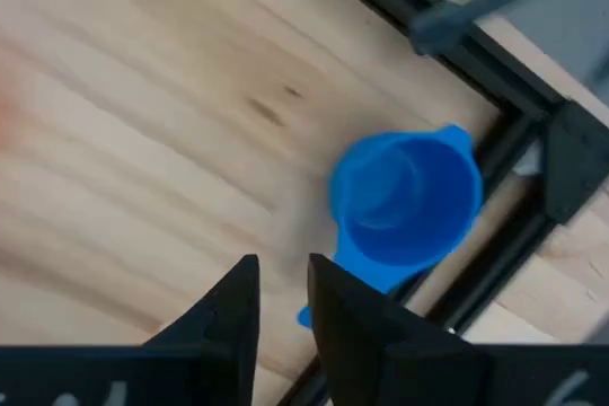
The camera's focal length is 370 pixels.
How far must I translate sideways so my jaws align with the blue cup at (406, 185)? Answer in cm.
right: 9.4 centimeters
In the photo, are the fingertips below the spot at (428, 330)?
no
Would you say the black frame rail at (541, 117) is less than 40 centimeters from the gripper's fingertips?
yes
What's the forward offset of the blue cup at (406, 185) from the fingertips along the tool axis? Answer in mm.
approximately 141 millimeters
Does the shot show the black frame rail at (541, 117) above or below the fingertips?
above
